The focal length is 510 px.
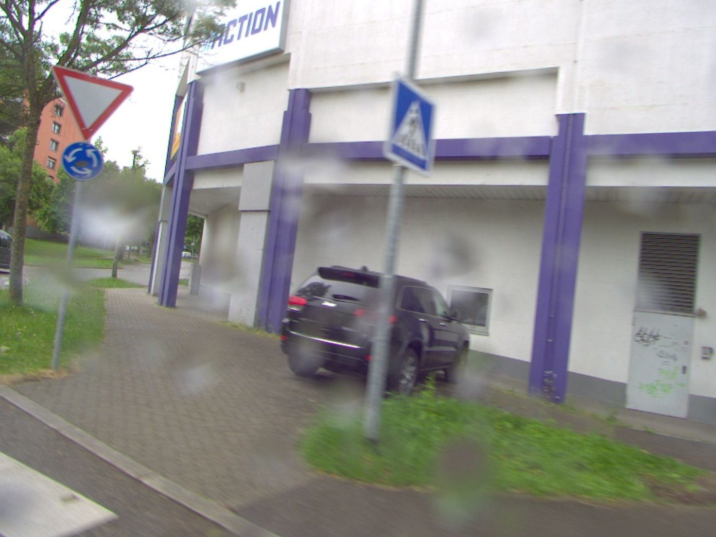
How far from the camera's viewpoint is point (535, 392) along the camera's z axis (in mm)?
9919

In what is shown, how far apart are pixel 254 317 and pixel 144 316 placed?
266 cm

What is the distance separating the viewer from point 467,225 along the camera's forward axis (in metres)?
13.2

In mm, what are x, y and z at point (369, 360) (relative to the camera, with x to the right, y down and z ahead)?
(151, 1145, 6553)

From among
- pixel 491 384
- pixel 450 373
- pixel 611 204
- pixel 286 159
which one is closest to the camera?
pixel 450 373

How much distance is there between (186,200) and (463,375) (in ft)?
35.2

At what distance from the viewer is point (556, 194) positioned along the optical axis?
1015 cm

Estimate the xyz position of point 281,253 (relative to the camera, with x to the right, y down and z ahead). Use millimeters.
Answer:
(-1950, -377, 13141)

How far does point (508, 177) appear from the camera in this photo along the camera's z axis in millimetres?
11031

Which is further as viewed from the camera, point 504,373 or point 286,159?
point 286,159

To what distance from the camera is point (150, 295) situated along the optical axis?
1965cm

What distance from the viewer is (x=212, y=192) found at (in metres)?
16.5

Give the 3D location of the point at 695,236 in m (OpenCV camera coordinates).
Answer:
(7.38, -0.68, 10.84)

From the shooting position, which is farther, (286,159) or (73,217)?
(73,217)

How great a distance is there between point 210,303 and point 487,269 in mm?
11484

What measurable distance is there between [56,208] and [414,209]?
45.5 meters

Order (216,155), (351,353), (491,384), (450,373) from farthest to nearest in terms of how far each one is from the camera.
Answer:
(216,155) → (491,384) → (450,373) → (351,353)

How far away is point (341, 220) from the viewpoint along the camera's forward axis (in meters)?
15.0

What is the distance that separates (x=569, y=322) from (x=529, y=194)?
3490 mm

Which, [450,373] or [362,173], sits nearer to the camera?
[450,373]

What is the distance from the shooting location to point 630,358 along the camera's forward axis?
11.2m

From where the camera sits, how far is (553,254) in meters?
10.1

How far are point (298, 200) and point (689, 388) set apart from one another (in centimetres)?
997
